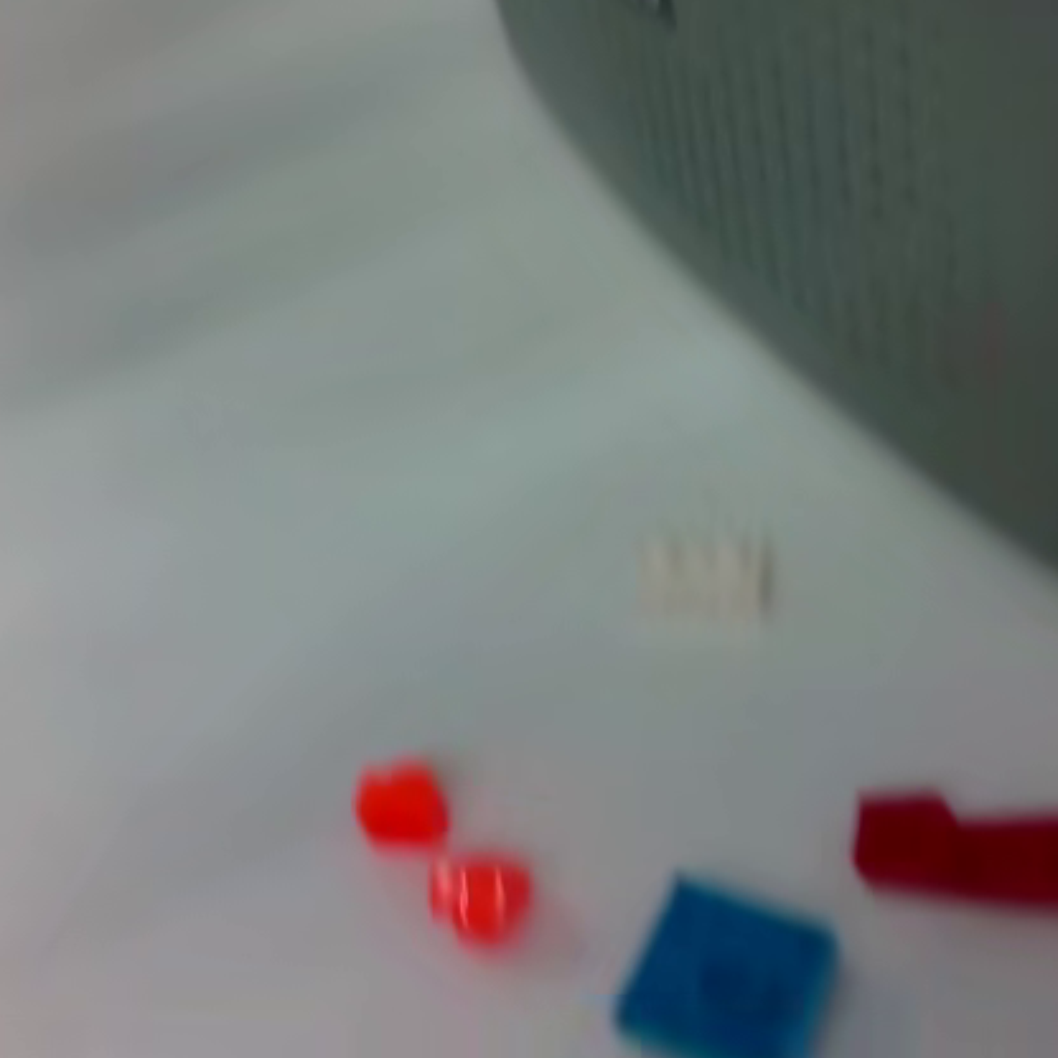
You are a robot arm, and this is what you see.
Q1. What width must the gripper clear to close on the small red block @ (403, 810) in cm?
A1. Around 1.9 centimetres

